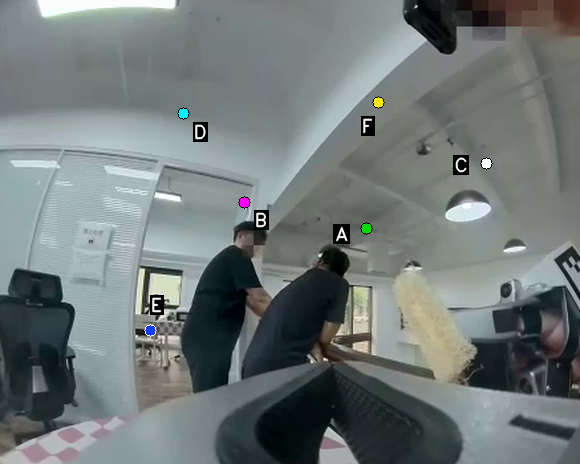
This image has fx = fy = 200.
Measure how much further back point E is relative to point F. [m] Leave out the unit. 1.90
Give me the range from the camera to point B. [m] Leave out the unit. 2.23
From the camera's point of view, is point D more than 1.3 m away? yes
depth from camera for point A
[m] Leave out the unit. 5.06
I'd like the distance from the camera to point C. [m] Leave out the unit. 2.36
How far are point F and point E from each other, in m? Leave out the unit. 3.97
